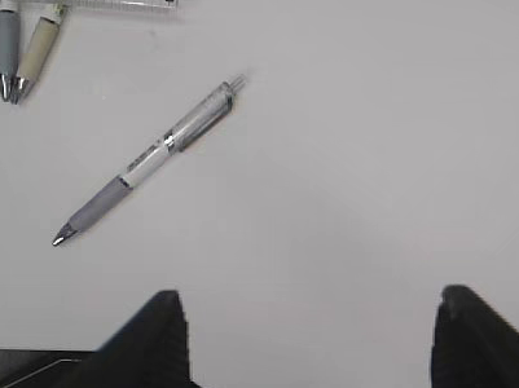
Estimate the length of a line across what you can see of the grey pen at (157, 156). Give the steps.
True size ≈ 14.9 cm
Edge pixels: (58, 245), (245, 79)
Size in pixels = √((245 − 58)² + (245 − 79)²) = 250 px
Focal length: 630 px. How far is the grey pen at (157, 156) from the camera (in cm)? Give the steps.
Depth = focal length × true size ÷ size in pixels = 630 × 14.9 ÷ 250 = 37.5 cm
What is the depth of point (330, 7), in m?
0.393
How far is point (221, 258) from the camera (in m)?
0.376
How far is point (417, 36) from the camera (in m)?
0.388
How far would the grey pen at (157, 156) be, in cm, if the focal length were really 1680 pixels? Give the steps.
Depth = focal length × true size ÷ size in pixels = 1680 × 14.9 ÷ 250 = 100.1 cm
